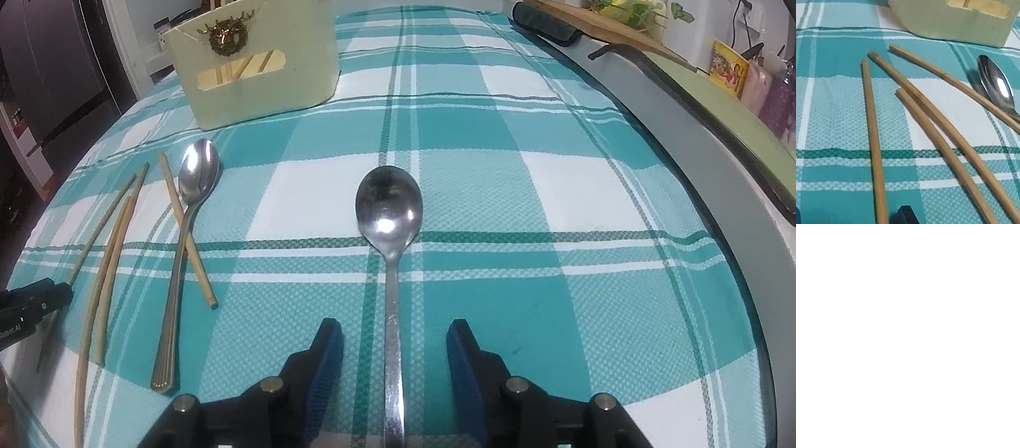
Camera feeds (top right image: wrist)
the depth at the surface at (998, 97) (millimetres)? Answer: That's 203 mm.
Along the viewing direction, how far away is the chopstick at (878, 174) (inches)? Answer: Close to 5.3 in.
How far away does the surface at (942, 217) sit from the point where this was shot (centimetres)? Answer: Roughly 12.5 cm from the viewpoint.
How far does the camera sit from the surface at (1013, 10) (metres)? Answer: 0.263 m from the camera.
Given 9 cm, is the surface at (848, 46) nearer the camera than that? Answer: no
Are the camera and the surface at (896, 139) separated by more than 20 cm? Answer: no
